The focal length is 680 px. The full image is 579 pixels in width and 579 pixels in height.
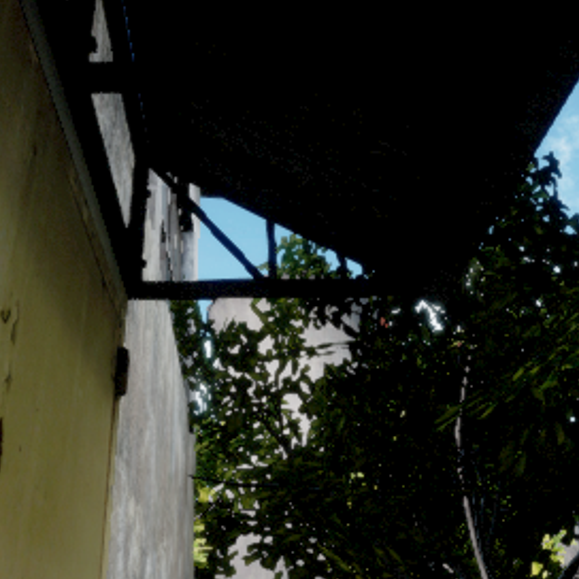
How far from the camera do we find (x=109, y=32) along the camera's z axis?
2.97 m

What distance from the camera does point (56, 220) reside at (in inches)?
77.8

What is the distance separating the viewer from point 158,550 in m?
4.86

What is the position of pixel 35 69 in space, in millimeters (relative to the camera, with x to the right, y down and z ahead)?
(-678, -588, 1757)

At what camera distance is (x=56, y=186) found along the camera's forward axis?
198cm

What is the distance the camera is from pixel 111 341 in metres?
2.88

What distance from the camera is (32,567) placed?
1.75 m

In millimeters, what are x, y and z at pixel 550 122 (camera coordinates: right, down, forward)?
(893, -584, 2357)

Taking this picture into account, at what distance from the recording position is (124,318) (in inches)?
127

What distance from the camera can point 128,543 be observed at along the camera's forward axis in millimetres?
3512

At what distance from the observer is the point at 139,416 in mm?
3922

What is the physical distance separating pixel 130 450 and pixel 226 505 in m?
16.1

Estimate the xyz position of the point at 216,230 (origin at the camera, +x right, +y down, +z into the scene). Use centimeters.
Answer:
(-40, -32, 358)
